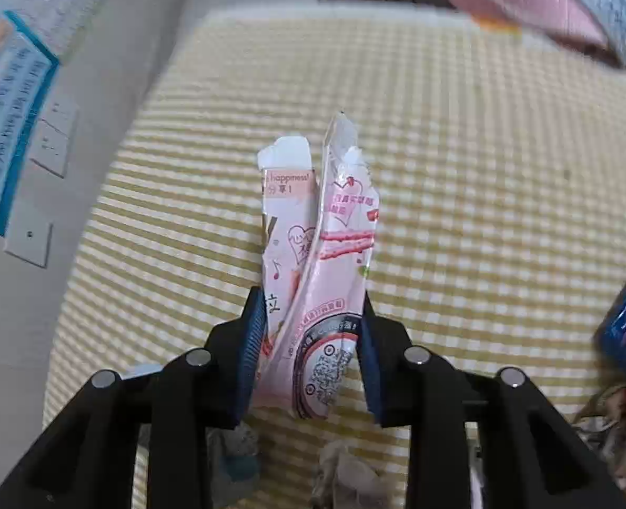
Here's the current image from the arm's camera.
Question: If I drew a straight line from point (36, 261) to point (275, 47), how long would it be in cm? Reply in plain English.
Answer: My estimate is 50.6 centimetres.

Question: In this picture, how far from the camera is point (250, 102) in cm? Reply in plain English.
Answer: Estimated at 20.8 centimetres.

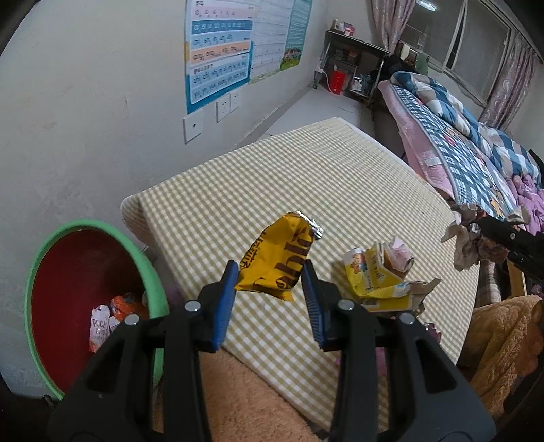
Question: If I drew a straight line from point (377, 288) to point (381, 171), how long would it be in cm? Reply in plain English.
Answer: My estimate is 28.7 centimetres.

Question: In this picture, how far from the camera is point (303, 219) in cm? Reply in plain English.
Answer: Estimated at 12.3 centimetres.

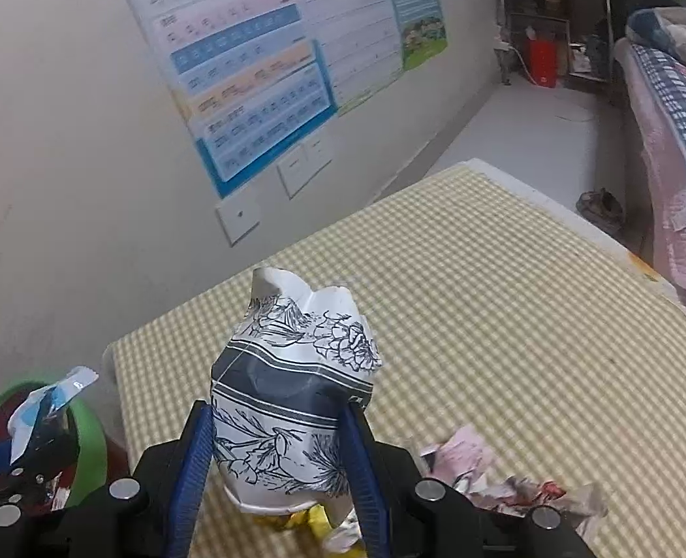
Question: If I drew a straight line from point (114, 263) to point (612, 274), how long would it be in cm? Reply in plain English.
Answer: My estimate is 68.4 centimetres.

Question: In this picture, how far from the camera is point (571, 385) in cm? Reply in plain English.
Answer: Estimated at 28.5 centimetres.

